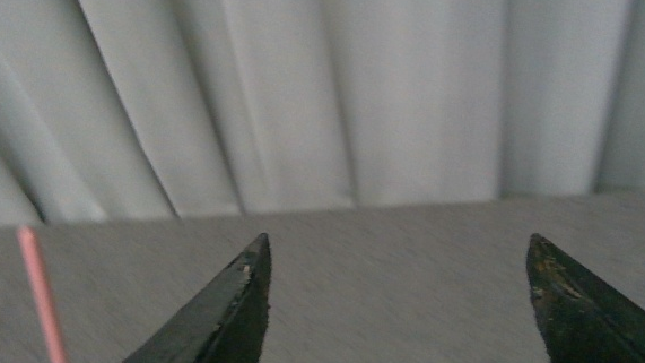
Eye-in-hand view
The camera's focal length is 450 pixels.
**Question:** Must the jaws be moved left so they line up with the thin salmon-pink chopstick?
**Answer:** Yes

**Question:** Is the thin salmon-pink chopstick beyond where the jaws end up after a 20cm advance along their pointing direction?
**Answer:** No

